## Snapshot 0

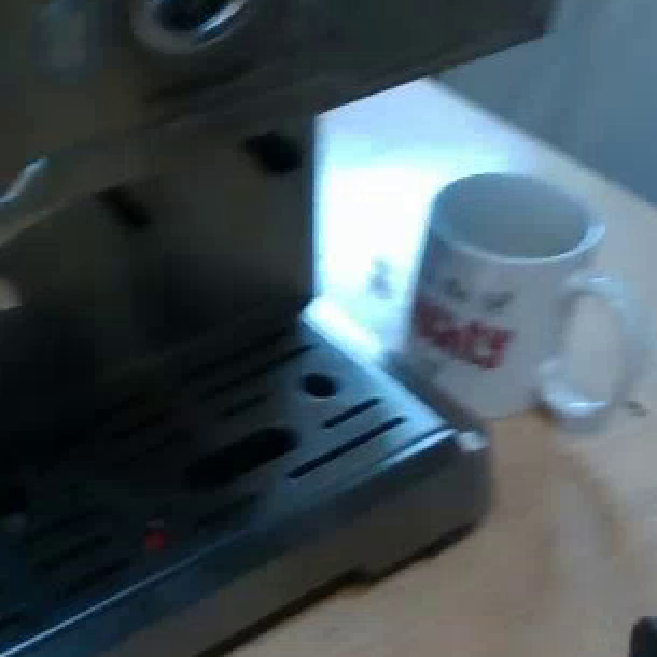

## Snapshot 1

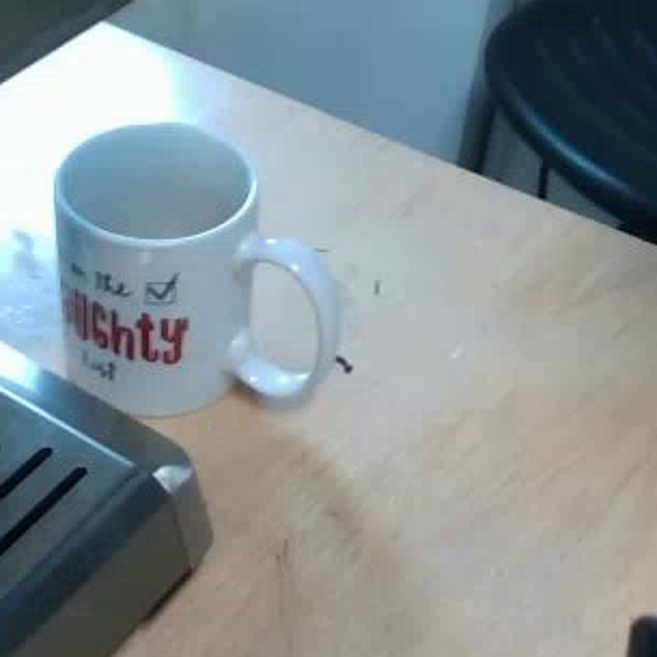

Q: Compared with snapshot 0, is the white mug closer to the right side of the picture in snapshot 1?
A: No
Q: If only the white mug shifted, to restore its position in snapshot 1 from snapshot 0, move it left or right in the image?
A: Left
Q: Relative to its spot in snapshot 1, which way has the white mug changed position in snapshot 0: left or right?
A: Right
